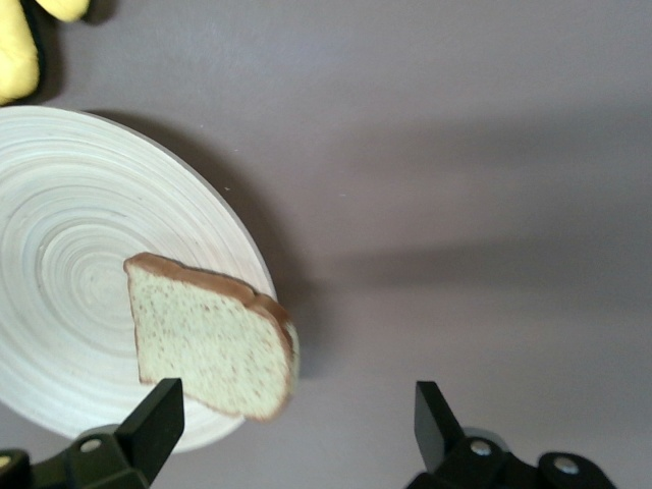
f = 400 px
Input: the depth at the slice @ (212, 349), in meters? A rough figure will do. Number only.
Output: 0.29
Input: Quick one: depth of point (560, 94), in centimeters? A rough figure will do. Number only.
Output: 24
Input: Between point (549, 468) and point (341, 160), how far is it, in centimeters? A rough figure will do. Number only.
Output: 21
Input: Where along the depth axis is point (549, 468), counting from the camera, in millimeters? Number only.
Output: 95
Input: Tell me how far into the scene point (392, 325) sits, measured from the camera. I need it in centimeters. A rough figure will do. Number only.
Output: 31
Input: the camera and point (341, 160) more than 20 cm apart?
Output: Yes
